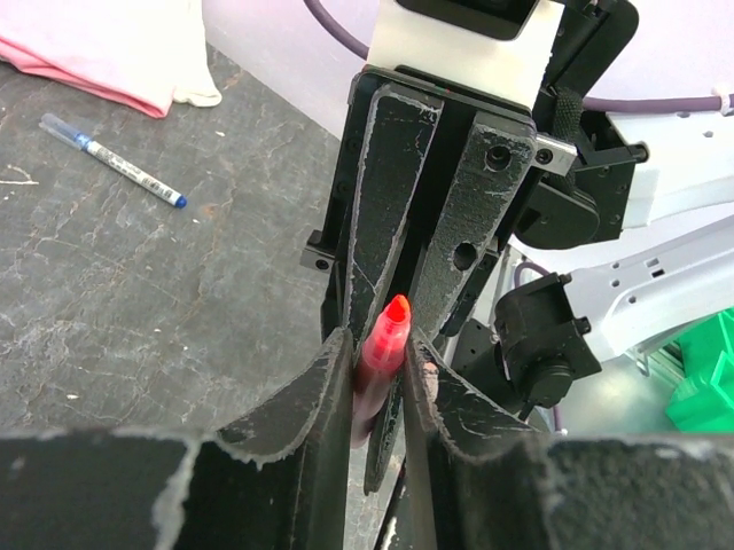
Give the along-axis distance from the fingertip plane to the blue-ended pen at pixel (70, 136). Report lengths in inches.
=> About 11.3 in along the axis.
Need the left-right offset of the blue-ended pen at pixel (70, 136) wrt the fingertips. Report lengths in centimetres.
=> From here, 26.8 cm to the left.
